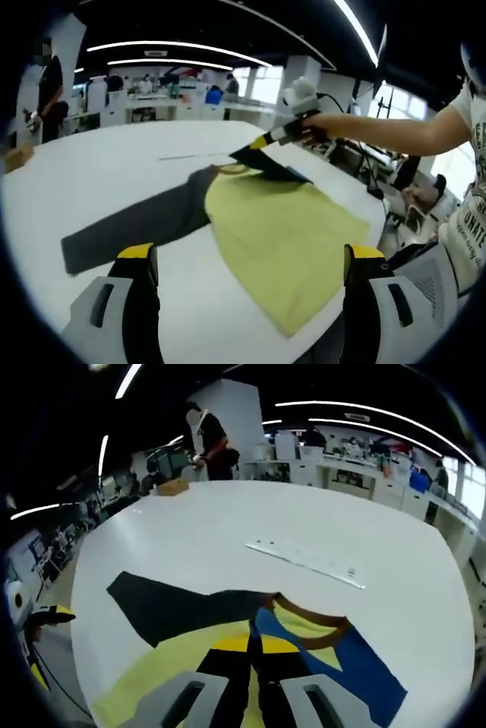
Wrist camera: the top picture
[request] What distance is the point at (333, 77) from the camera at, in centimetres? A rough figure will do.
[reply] Estimated at 373 cm.
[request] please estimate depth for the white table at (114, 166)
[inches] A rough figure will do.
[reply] I'd say 14 in.
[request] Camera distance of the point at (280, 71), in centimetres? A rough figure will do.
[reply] I'd say 441 cm.
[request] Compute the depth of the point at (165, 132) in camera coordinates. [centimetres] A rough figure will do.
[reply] Somewhere near 71 cm.
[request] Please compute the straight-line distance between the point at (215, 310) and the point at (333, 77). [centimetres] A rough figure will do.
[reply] Estimated: 547 cm.
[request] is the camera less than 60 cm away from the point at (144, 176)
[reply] yes
